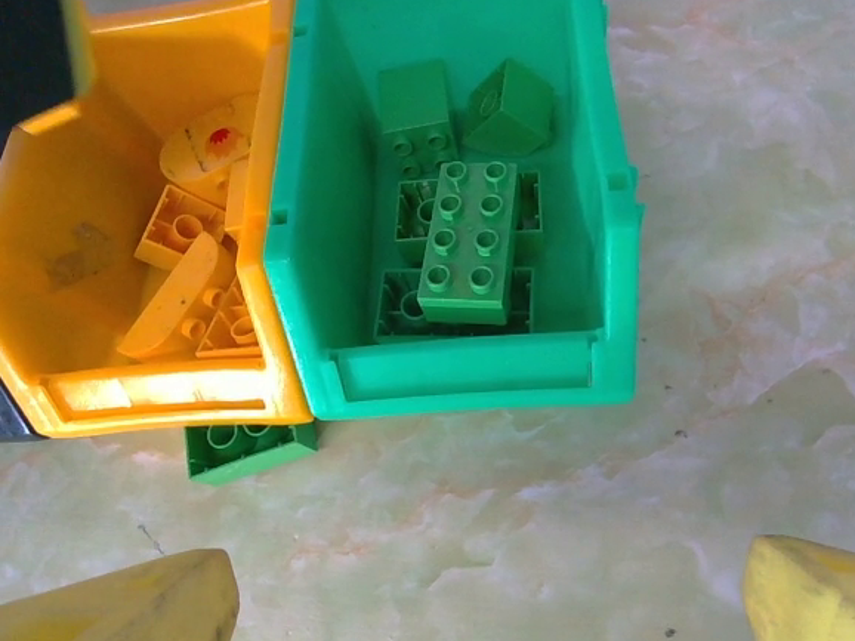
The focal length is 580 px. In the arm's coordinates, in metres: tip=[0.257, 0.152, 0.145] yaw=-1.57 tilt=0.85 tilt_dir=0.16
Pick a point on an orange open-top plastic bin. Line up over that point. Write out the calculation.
Orange open-top plastic bin: pixel (148, 390)
Going straight down, the gripper lands at: (554, 580)
Error right in the picture ≈ -0.145 m
Error up in the picture ≈ 0.070 m
Picture right, in the arm's axes = (cos(yaw), sin(yaw)) = (cos(-1.57), sin(-1.57)) = (0.001, -1.000)
Picture up, in the arm's axes = (-sin(yaw), cos(yaw)) = (1.000, 0.001)
Move = error right × picture right + error up × picture up = -0.145 × (0.001, -1.000) + 0.070 × (1.000, 0.001) = (0.070, 0.145) m
New position = tip + move = (0.257, 0.152) + (0.070, 0.145) = (0.327, 0.297) m
Distance to move = √(0.070² + 0.145²) = 0.161 m
Lined up before the move (within 0.02 m)? 0.161 ≥ 0.02, so no
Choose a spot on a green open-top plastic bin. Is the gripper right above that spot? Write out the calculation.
Green open-top plastic bin: pixel (474, 378)
Going straight down, the gripper lands at: (554, 580)
Error right in the picture ≈ -0.020 m
Error up in the picture ≈ 0.067 m
Picture right, in the arm's axes = (cos(yaw), sin(yaw)) = (cos(-1.57), sin(-1.57)) = (0.001, -1.000)
Picture up, in the arm's axes = (-sin(yaw), cos(yaw)) = (1.000, 0.001)
Move = error right × picture right + error up × picture up = -0.020 × (0.001, -1.000) + 0.067 × (1.000, 0.001) = (0.067, 0.020) m
New position = tip + move = (0.257, 0.152) + (0.067, 0.020) = (0.324, 0.172) m
Distance to move = √(0.067² + 0.020²) = 0.070 m
Lined up (within 0.02 m)? 0.070 ≥ 0.02, so no
